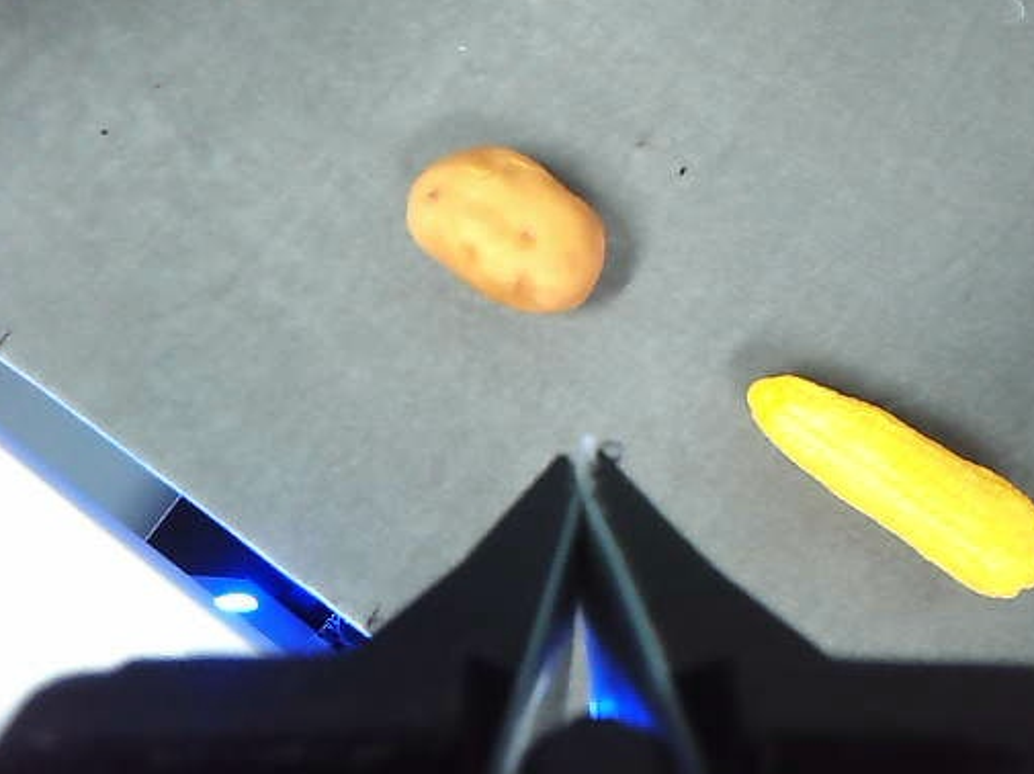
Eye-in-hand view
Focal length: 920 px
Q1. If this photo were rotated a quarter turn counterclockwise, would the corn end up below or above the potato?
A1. Above.

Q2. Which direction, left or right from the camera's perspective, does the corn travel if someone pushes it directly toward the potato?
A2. Left.

